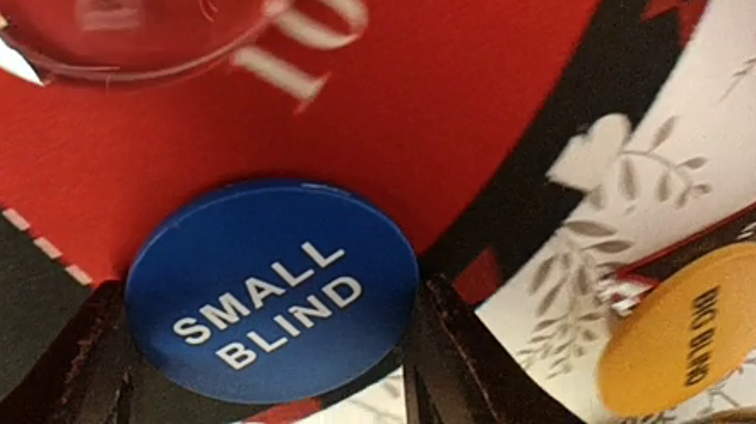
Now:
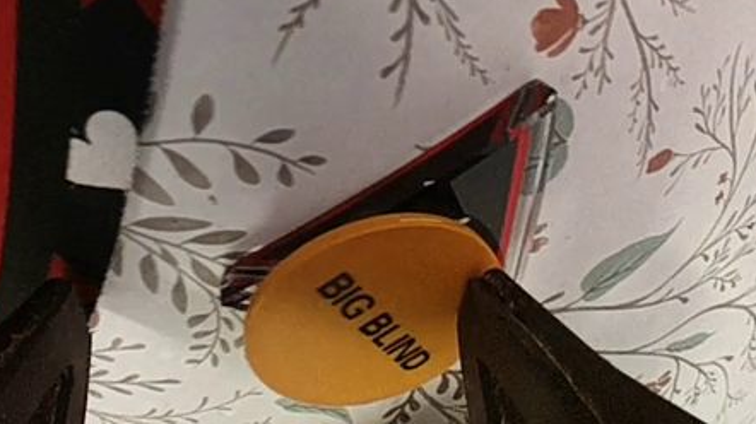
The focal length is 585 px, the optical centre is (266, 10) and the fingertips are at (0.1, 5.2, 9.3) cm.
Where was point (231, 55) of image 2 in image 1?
[701, 87]
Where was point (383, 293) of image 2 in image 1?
[724, 309]
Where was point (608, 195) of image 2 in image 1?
out of view
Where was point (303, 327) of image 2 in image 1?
[657, 335]
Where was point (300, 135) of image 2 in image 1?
[708, 165]
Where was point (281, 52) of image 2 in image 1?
[728, 93]
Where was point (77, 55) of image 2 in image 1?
[623, 58]
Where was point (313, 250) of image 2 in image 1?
[705, 264]
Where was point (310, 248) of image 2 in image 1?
[702, 262]
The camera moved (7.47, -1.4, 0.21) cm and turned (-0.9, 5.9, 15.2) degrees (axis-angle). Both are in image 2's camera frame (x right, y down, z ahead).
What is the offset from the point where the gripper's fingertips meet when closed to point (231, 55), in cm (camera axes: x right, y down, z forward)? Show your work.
Match in image 1: (701, 87)
Lens distortion: too large to triangulate
Depth by eye ≈ 8.8 cm
Right of the camera = (x - centre x) · depth / focal length = (231 - 266) · 8.8 / 585 = -0.5 cm
Down from the camera = (y - centre y) · depth / focal length = (55 - 10) · 8.8 / 585 = 0.7 cm
Offset = (right, down, depth) - fingertips = (-0.5, 0.7, 8.8) - (0.1, 5.2, 9.3) = (-0.6, -4.5, -0.5) cm
Between the fingers? no
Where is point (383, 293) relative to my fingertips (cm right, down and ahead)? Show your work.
Match in image 1: (724, 309)
Lens distortion: too large to triangulate
Depth by eye ≈ 8.9 cm
Right of the camera ≈ 2.0 cm
Down from the camera ≈ 4.8 cm
Offset = (right, down, depth) - fingertips = (2.0, 4.8, 8.9) - (0.1, 5.2, 9.3) = (1.9, -0.4, -0.4) cm
Between the fingers? yes
